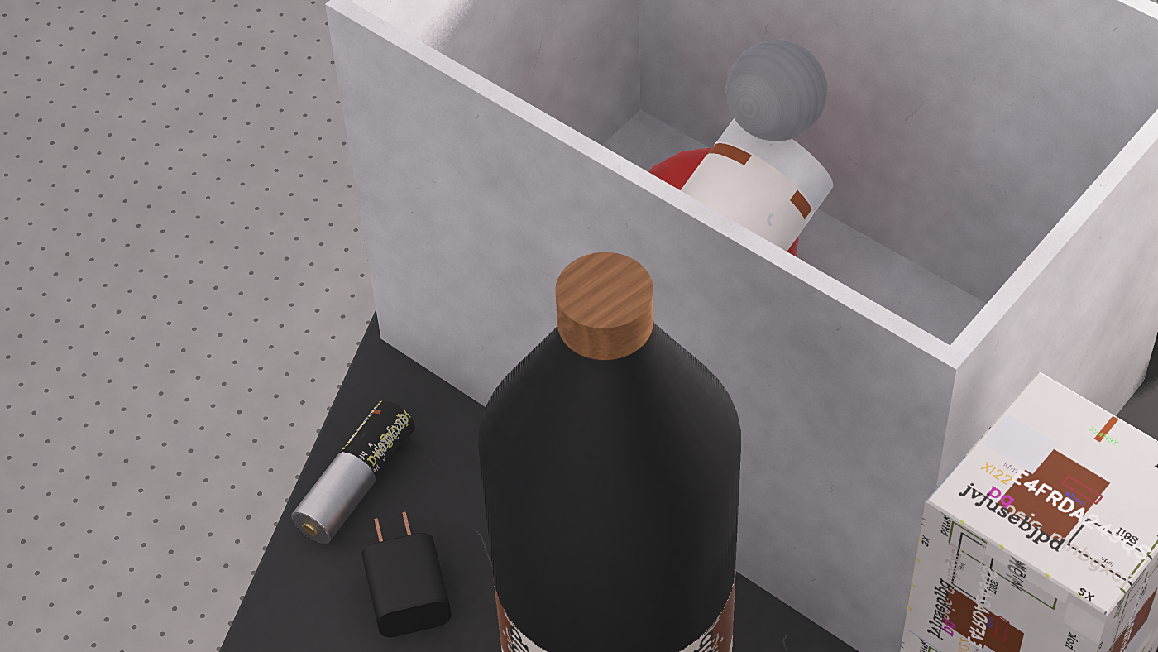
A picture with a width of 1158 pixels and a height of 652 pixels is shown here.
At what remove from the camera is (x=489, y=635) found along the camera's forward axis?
0.96 m

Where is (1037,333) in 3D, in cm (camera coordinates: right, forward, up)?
(17.3, 83.2, -0.3)

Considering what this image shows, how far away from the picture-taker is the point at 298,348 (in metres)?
2.11

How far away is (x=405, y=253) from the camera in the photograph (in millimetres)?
986

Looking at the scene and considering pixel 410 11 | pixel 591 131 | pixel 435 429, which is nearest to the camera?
pixel 410 11

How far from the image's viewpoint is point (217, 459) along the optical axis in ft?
6.68

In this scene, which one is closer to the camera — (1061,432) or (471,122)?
(1061,432)

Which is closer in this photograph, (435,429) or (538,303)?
(538,303)

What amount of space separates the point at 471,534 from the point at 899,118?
0.892 ft

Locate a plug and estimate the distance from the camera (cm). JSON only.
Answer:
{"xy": [405, 583], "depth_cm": 95.1}

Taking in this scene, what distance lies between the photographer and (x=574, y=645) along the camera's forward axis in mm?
764

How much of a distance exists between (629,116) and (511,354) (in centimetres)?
20.6

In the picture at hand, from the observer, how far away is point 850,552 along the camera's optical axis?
89.8cm

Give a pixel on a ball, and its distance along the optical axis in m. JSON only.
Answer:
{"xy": [777, 90], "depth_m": 0.912}

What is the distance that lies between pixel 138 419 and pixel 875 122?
1.19m

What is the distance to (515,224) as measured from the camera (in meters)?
0.90

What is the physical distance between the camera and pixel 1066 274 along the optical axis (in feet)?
2.70

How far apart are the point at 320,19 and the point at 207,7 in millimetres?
127

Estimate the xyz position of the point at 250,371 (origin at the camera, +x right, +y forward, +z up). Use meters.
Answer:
(-0.312, 2.097, -0.044)
